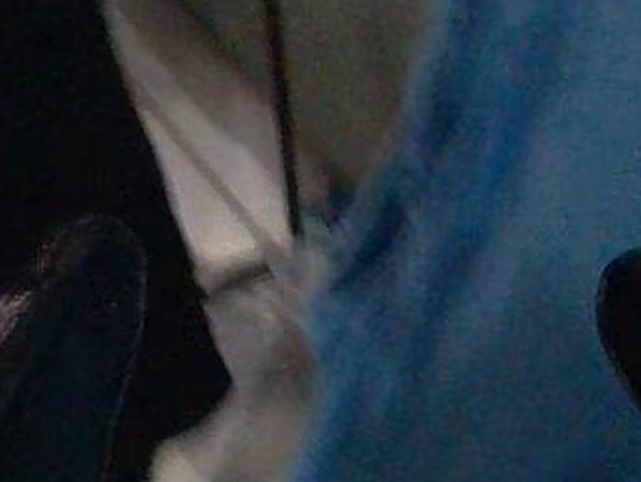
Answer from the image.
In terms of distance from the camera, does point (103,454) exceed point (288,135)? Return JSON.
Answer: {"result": false}
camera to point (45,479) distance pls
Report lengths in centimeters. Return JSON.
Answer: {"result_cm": 7.3}
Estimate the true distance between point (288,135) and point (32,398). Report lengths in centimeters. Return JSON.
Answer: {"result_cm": 81.1}
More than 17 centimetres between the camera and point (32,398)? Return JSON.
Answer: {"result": false}
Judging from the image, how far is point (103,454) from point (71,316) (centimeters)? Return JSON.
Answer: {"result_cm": 2.3}
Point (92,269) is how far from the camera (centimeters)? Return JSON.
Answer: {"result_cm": 8.6}
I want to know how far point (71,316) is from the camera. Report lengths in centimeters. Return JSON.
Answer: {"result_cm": 7.8}
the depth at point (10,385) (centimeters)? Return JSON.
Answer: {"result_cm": 6.7}
